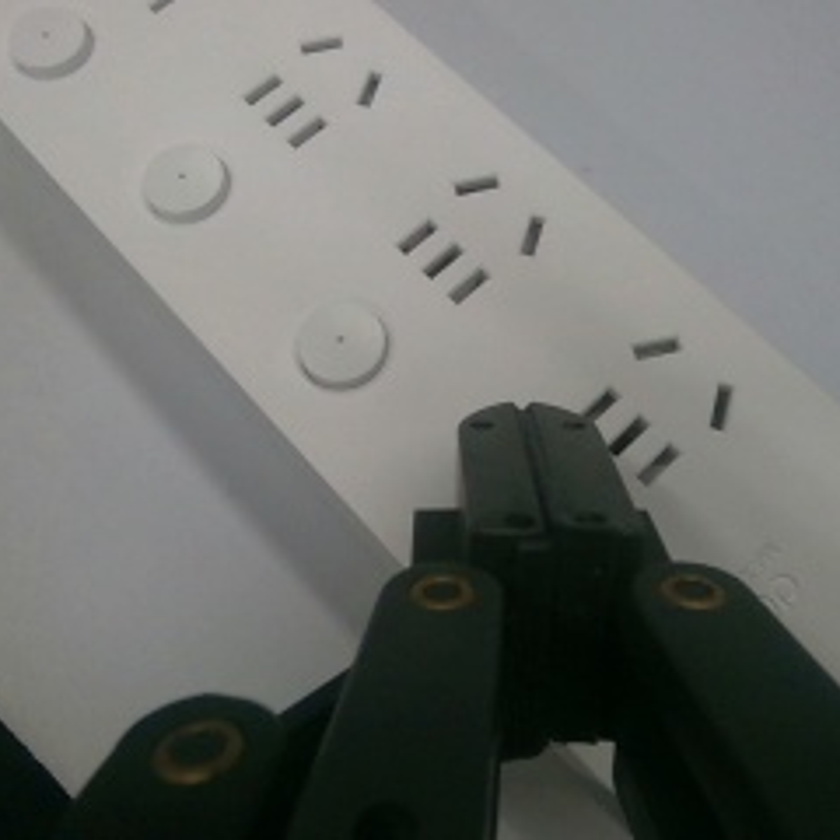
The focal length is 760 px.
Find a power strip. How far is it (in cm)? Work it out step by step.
Location: (400, 225)
Edges: (292, 447), (547, 154)
Size in the image = √((547 − 292)² + (447 − 154)²) = 388 px
Physical size ≈ 6.7 cm
Distance from the camera = focal length × physical size / size in the image = 760 × 6.7 / 388 = 13.1 cm
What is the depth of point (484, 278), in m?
0.128
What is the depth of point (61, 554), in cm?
14.5
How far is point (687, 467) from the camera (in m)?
0.116
